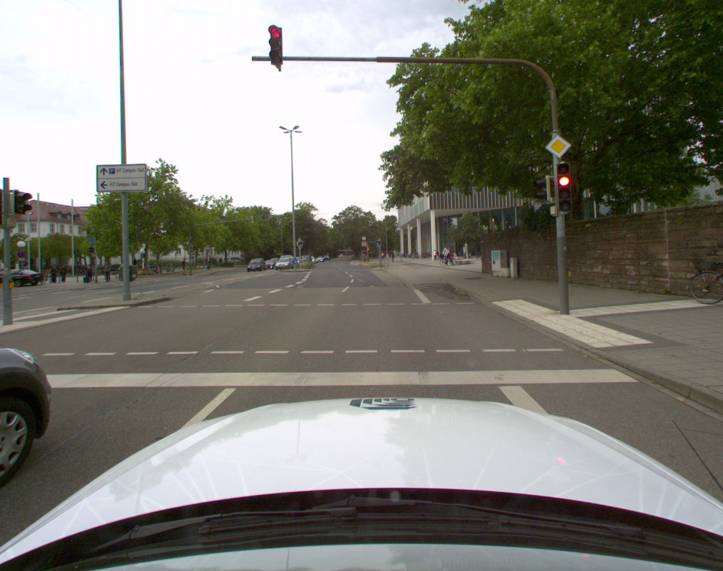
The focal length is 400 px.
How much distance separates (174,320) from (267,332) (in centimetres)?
326

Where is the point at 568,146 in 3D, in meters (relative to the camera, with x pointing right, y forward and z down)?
(4.73, 8.56, -3.13)

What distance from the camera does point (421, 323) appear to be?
8.56 metres

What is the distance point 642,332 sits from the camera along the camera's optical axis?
6.63m

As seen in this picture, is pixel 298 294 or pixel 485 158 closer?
pixel 485 158

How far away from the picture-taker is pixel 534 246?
17205 millimetres

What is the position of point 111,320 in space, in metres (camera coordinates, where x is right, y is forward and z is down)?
(-6.00, 9.89, 0.80)

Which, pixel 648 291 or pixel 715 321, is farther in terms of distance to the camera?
pixel 648 291

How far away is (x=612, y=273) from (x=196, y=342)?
12.1 m

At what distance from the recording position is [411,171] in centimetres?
1797

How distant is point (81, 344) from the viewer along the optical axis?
7.28 meters

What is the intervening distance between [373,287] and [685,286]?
1127 centimetres

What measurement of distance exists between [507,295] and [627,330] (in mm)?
6108

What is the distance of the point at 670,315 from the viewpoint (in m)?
7.67

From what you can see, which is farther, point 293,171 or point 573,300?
point 293,171

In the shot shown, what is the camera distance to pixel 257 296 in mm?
15082

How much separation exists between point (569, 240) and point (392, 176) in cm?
832

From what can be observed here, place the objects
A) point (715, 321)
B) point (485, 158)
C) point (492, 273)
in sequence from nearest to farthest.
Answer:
point (715, 321), point (485, 158), point (492, 273)

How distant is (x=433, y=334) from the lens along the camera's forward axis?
287 inches

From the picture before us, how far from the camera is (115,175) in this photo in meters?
13.7

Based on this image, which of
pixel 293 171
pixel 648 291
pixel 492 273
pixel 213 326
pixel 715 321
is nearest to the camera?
pixel 715 321

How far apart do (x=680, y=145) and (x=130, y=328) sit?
24265 mm

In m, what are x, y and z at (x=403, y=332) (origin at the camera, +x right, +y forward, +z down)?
(0.81, 7.63, 0.86)
